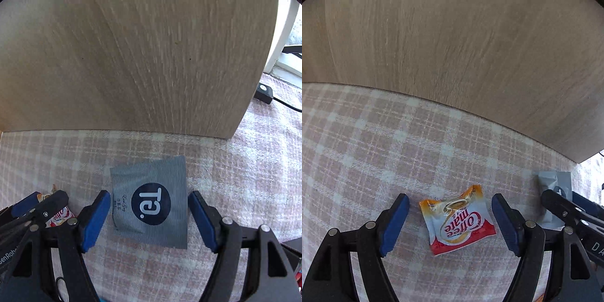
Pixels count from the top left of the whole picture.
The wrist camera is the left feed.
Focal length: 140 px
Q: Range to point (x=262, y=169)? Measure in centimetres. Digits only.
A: 10.4
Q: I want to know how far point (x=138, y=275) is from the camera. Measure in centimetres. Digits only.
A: 10.8
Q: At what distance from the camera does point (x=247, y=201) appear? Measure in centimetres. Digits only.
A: 10.2
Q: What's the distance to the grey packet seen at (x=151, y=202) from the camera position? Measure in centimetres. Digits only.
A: 12.2
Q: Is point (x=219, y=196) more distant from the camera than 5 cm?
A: Yes
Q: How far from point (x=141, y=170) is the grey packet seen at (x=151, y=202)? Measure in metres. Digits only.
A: 0.031
